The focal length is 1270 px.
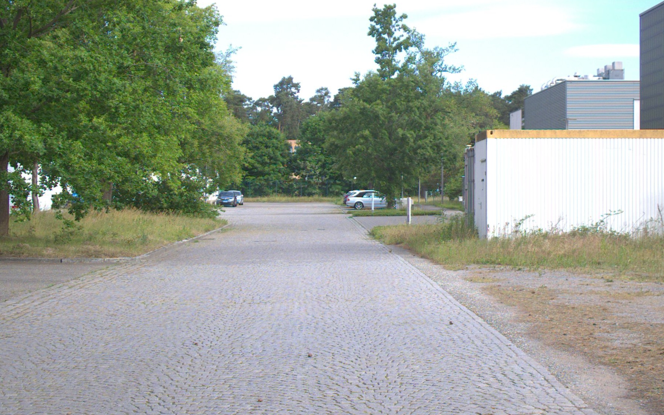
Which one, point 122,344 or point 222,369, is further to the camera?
point 122,344

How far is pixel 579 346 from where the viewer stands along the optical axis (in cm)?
1206

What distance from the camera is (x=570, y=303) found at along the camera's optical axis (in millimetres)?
16643

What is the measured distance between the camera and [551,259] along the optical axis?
24.7 m

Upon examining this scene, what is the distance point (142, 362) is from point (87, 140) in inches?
716

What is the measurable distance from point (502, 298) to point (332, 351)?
20.7ft

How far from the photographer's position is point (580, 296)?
17757 millimetres

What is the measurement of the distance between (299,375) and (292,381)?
12.5 inches

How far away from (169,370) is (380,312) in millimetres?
5083

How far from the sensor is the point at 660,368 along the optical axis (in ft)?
35.3

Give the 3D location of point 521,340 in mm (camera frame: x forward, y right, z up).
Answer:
(12592, 1878, -1311)

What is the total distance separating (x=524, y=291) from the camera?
19.0m

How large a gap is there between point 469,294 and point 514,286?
63.7 inches

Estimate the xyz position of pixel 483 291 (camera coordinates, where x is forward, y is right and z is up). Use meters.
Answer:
(18.75, 2.23, -1.23)

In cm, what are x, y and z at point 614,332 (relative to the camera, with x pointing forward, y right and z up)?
(1324, 295, -130)

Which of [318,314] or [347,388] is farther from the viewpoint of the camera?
[318,314]

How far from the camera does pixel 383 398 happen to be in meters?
9.26

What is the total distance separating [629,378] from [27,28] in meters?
23.1

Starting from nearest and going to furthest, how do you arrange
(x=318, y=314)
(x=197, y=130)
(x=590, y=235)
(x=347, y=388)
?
(x=347, y=388) → (x=318, y=314) → (x=590, y=235) → (x=197, y=130)

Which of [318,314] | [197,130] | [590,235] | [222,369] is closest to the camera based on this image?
[222,369]

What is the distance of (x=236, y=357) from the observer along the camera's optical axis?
11.5 metres

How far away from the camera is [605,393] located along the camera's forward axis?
9533 millimetres

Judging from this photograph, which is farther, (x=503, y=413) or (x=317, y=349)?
(x=317, y=349)
